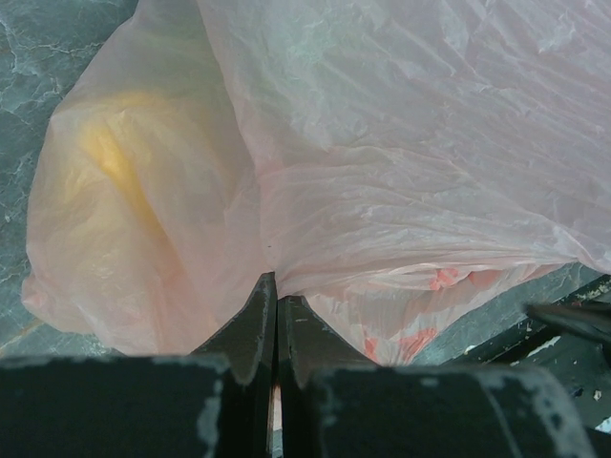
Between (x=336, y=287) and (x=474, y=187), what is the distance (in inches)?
2.47

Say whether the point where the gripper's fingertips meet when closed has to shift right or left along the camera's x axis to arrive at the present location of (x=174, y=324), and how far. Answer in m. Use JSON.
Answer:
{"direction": "left", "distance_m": 0.069}

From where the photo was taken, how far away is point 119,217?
9.44 inches

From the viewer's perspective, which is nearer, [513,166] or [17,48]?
[513,166]

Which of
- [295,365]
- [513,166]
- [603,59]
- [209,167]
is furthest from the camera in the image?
[209,167]

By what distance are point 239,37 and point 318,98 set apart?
0.151ft

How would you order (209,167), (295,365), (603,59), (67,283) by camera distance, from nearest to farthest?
(295,365) < (603,59) < (67,283) < (209,167)

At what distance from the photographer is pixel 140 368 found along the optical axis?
0.03m

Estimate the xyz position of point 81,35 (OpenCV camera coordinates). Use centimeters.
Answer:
(-14.0, -12.1, 24.9)

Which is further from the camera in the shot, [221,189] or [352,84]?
[221,189]

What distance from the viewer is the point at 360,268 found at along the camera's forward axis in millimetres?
131

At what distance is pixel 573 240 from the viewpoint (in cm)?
13.3

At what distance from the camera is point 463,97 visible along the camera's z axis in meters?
0.17

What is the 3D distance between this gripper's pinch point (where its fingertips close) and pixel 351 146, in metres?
0.06

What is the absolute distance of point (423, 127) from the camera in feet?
0.55

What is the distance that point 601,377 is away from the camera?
0.44 m

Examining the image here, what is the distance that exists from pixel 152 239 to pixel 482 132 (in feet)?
0.61

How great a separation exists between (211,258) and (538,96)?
181 millimetres

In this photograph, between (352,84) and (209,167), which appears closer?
(352,84)

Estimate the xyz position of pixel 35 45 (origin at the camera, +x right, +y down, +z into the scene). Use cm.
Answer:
(-16.3, -11.1, 24.0)

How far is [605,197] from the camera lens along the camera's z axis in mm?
142

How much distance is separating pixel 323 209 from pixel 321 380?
0.12m

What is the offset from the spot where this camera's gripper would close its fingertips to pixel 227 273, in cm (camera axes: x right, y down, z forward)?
(-3.6, 0.7, 9.1)

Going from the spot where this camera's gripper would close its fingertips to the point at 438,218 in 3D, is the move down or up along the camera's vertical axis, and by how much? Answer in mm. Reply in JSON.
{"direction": "up", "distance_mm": 22}

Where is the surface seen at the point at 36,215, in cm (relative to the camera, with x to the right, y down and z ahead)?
(-15.6, -0.8, 23.0)

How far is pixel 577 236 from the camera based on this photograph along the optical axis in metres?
0.13

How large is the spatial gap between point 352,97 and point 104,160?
0.495 feet
